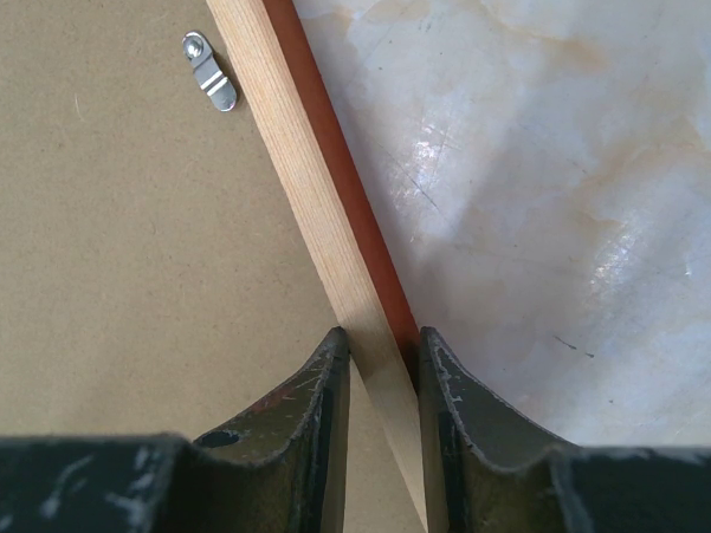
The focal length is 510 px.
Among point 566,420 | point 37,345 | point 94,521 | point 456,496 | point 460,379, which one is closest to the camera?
point 94,521

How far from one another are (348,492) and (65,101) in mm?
155

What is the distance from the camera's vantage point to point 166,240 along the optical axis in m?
0.168

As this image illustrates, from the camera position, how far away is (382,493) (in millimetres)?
170

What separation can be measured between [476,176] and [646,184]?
0.043 m

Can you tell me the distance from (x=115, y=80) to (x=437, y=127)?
0.316 feet

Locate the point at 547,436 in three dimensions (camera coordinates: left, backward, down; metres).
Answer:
(-0.028, -0.073, 0.025)

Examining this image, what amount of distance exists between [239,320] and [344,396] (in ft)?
0.202

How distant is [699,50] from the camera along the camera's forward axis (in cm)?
10.9

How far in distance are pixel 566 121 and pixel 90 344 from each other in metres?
0.174

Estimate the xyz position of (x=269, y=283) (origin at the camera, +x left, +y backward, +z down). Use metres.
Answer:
(0.026, -0.161, 0.005)

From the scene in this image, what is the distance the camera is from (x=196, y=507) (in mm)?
44

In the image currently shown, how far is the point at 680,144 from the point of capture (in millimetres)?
116

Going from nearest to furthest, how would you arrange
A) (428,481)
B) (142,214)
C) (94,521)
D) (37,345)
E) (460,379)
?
(94,521), (460,379), (428,481), (142,214), (37,345)

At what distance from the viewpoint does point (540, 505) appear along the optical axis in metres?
0.041

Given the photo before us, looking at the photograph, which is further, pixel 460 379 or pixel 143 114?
pixel 143 114

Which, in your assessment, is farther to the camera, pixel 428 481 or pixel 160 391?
pixel 160 391

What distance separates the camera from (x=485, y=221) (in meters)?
0.138

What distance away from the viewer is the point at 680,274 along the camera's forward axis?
0.407 feet

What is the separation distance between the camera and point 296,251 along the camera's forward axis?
155 mm

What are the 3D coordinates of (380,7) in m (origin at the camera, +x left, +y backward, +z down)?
(-0.007, -0.132, -0.067)

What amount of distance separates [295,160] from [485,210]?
0.052 metres

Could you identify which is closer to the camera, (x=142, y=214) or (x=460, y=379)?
(x=460, y=379)
